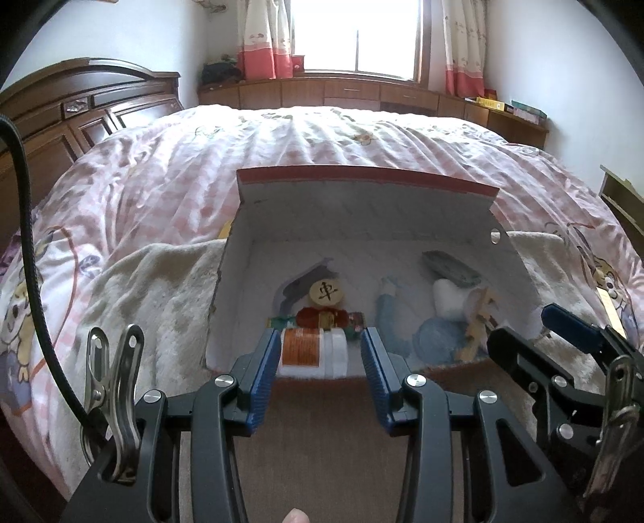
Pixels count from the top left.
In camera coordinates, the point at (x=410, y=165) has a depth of 39.0 cm.
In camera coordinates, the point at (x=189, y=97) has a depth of 146.1 cm.
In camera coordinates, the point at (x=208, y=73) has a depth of 153.2 cm.
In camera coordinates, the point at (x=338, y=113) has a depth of 96.8 cm.
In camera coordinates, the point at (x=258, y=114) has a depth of 94.3 cm.
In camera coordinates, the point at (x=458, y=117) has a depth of 189.6 cm.
